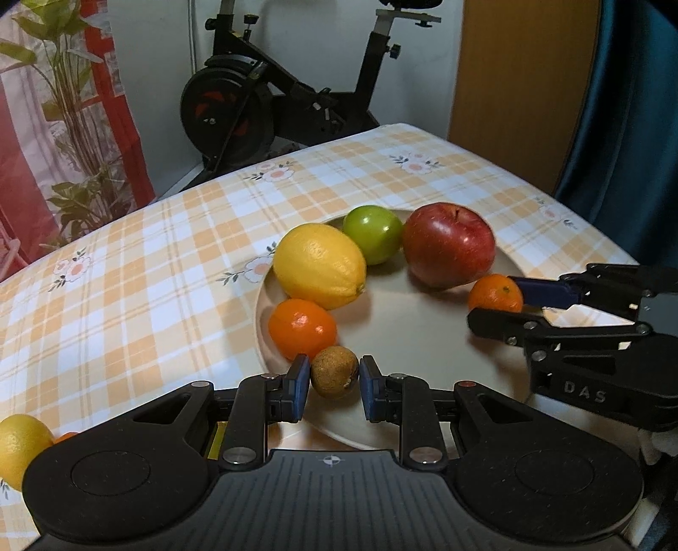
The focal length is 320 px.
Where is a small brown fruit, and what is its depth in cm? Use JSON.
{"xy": [334, 376], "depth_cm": 14.9}
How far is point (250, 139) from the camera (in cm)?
117.0
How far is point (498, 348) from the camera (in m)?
0.19
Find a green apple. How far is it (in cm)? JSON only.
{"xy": [373, 233], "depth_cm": 22.2}
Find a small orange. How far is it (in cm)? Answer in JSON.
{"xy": [302, 328], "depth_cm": 18.0}
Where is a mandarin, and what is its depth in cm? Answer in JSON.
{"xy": [495, 293], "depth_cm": 17.9}
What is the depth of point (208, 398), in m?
0.09
